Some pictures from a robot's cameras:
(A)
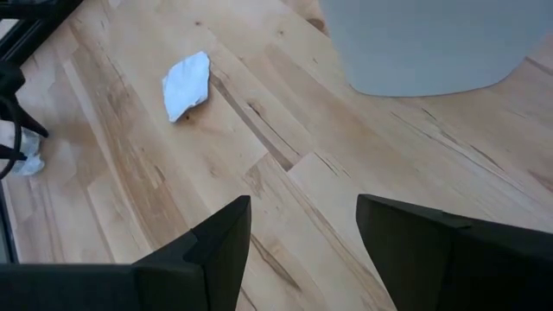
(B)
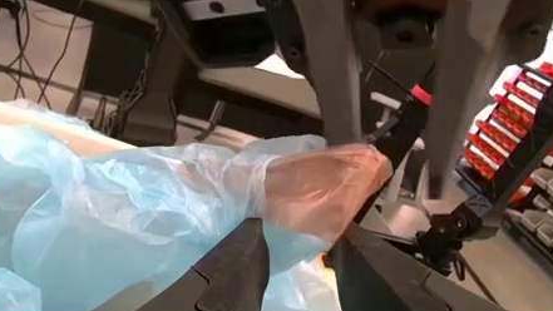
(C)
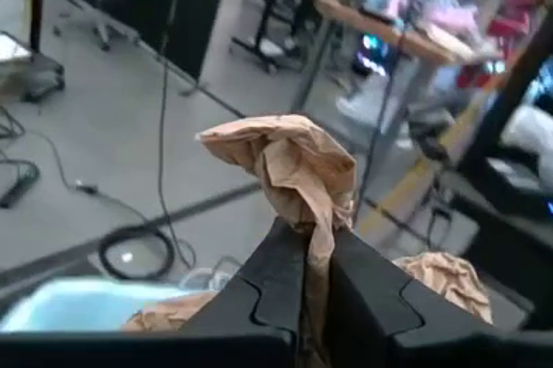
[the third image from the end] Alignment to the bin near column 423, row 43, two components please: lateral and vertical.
Jog 8.7 centimetres right and 6.2 centimetres up.
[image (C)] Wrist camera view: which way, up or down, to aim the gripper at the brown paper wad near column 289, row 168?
Go up.
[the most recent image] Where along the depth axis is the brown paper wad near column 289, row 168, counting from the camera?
Around 10.3 centimetres.
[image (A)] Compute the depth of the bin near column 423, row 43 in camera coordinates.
18.6 centimetres or so.
